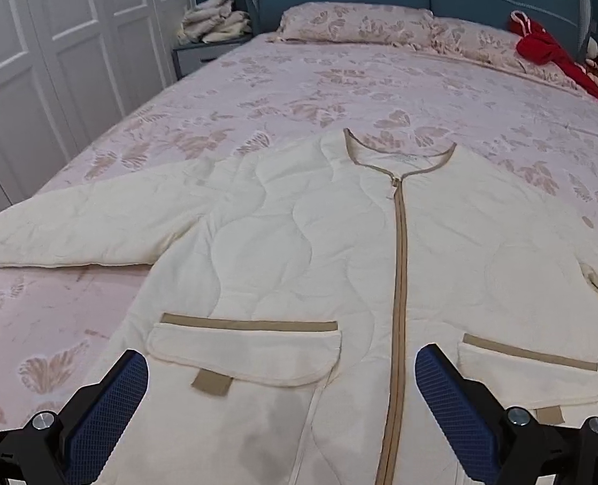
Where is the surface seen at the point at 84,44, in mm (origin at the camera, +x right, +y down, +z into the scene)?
(-905, -876, 1005)

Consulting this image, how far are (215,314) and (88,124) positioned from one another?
1.366m

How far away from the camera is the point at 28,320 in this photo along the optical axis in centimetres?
28.9

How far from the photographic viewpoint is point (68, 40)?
35.97 inches

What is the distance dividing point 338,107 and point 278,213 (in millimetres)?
397

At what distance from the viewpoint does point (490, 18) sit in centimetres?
115.4

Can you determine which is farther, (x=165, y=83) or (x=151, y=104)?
(x=165, y=83)

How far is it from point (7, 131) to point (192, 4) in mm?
1498

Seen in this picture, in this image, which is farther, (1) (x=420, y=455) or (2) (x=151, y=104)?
(2) (x=151, y=104)

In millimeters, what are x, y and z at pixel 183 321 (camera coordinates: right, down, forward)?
(-104, 71, 278)

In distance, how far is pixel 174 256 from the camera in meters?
0.330

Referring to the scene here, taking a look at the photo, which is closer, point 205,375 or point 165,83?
point 205,375

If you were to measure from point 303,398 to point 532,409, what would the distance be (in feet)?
0.629

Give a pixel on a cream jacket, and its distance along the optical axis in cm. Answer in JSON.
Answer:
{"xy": [312, 280], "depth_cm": 30.8}

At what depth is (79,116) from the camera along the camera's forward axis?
43.71 inches

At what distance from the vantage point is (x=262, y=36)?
1408 mm

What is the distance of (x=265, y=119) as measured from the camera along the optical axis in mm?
626

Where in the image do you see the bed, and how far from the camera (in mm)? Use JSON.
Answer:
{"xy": [467, 88], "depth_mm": 790}

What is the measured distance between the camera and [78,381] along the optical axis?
0.245 m
